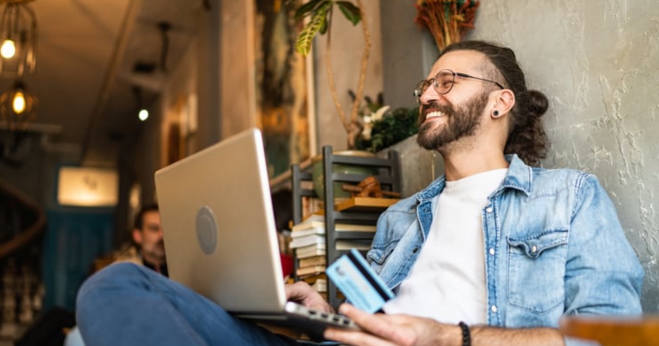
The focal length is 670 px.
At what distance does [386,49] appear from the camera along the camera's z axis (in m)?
3.06

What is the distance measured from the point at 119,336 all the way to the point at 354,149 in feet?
6.45

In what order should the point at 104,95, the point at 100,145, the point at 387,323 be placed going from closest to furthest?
the point at 387,323 → the point at 104,95 → the point at 100,145

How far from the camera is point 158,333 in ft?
3.76

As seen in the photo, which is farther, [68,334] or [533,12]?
[68,334]

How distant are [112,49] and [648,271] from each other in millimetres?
7335

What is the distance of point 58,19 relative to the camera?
22.9 ft

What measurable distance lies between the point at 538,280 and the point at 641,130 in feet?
1.79

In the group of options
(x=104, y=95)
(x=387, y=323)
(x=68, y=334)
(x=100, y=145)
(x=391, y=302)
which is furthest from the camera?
(x=100, y=145)

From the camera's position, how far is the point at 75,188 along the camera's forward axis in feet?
41.7

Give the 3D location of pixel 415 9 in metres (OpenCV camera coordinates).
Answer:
(0.36, -0.69, 2.81)

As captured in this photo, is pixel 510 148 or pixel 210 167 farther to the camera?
pixel 510 148

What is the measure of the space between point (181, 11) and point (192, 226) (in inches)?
218

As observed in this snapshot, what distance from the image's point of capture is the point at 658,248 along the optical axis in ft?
5.61

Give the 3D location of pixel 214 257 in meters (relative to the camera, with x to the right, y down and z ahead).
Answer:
(-0.25, 0.18, 1.44)

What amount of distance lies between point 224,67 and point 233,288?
5.01m

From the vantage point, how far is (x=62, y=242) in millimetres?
12390

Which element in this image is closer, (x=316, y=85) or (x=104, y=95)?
(x=316, y=85)

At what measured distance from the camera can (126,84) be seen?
8578 mm

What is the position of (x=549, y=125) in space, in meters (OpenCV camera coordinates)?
(0.70, -0.15, 2.13)

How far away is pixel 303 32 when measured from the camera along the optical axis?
297 centimetres

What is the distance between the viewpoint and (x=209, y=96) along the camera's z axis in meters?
6.32

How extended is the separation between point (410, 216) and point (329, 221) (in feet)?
2.01
